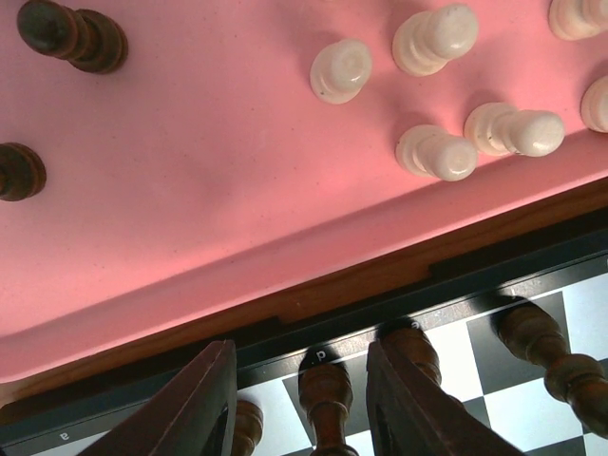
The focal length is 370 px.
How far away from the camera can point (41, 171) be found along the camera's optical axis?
0.113 meters

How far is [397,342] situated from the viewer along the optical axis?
0.116 metres

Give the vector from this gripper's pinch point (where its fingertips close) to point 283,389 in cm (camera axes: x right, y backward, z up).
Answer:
(-0.6, -3.0, -2.0)

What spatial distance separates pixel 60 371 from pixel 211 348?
0.093 meters

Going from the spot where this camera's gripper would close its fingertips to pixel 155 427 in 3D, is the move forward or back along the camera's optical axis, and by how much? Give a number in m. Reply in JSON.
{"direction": "back", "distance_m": 0.040}

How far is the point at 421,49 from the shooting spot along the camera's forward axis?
0.310ft

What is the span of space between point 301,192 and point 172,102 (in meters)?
0.047

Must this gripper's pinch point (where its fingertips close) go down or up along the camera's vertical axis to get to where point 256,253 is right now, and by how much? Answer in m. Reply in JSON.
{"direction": "up", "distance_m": 0.027}

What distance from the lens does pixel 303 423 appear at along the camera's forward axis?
0.130 meters

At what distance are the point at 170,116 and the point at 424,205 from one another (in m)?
0.082

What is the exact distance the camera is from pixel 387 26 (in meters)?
0.105

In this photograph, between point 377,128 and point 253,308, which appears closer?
point 377,128

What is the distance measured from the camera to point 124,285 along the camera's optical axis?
0.416 ft

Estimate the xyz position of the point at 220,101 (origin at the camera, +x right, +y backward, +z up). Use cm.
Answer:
(-2.4, -11.0, 3.8)

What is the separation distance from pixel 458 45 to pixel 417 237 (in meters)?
0.052

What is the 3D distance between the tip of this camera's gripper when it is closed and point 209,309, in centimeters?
3.7

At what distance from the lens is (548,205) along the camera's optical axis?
126 mm

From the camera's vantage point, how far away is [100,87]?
107 millimetres

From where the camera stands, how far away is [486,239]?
5.07 inches

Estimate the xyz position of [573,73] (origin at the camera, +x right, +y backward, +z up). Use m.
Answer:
(0.082, -0.110, 0.047)

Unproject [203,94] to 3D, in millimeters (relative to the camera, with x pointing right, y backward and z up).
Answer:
(-28, -109, 40)

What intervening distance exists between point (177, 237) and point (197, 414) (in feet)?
0.225

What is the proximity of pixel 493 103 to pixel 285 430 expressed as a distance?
127mm
